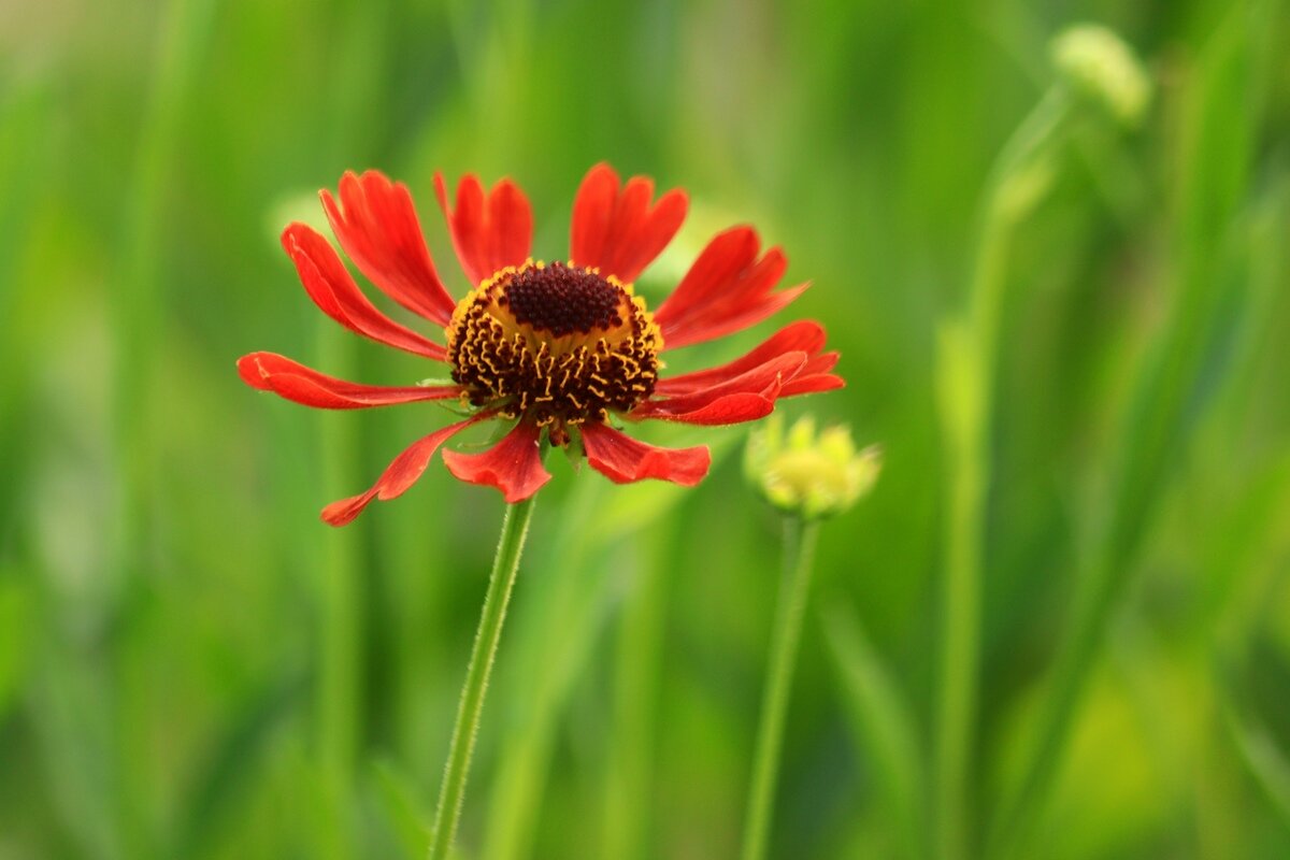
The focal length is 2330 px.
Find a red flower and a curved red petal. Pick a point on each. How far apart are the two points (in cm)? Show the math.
Red flower: pixel (547, 329), depth ~ 20.8 cm
Curved red petal: pixel (328, 386), depth ~ 20.1 cm
Offset in the image plane ~ 1.9 cm
Depth offset = 20.8 - 20.1 = 0.7 cm
Distance = sqrt(offset in the image plane**2 + depth offset**2) = sqrt(1.9**2 + 0.7**2) = 2.0 cm
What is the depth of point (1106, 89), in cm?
27.1
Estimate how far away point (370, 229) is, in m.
0.209
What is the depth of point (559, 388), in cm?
20.4
